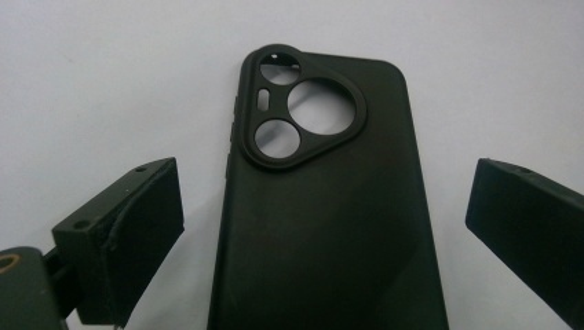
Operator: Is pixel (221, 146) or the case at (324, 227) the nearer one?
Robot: the case at (324, 227)
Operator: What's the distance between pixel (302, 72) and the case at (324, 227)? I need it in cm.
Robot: 7.0cm
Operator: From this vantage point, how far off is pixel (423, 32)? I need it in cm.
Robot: 17.3cm
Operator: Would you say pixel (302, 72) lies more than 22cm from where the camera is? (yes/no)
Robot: no
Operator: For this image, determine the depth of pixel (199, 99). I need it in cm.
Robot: 13.6cm
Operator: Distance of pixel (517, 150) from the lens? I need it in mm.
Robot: 144mm
